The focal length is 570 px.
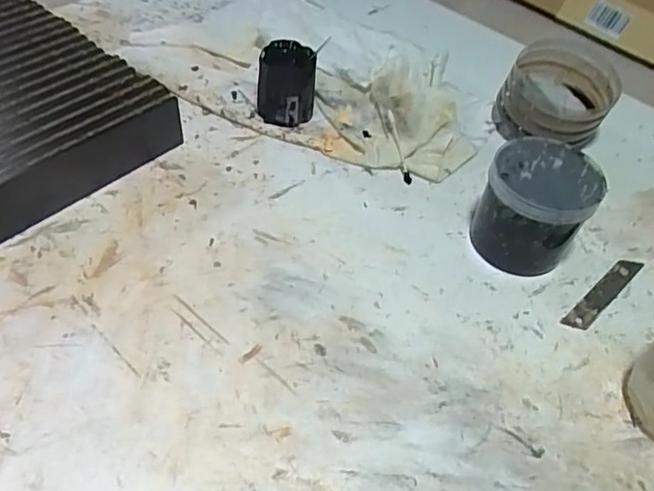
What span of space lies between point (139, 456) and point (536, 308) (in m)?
0.304

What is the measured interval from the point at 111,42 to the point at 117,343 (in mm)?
401

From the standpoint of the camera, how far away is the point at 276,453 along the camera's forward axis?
1.150ft

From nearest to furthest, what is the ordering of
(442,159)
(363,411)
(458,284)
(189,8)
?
(363,411) < (458,284) < (442,159) < (189,8)

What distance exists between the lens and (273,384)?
381 mm

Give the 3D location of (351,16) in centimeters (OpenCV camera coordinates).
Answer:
(3.1, -29.2, 72.4)

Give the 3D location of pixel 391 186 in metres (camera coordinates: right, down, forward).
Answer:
(0.059, -0.054, 0.519)

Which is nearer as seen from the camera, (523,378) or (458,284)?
(523,378)

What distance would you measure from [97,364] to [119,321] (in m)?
0.035

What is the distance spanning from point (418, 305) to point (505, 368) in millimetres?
77

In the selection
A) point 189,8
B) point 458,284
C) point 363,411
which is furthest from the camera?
point 189,8

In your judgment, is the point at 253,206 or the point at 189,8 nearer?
the point at 253,206

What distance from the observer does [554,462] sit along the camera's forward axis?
362 millimetres

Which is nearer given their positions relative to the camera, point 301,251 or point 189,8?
point 301,251

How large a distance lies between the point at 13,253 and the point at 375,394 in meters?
0.296

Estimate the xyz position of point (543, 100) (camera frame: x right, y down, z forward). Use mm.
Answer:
(205, -138, 538)

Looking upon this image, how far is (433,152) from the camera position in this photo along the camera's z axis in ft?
1.791

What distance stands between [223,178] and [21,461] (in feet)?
0.896

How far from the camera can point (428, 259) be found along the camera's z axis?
0.464 m

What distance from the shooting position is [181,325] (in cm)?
40.5

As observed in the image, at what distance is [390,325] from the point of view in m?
0.419

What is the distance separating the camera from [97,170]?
479mm

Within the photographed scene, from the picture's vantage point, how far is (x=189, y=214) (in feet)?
1.570
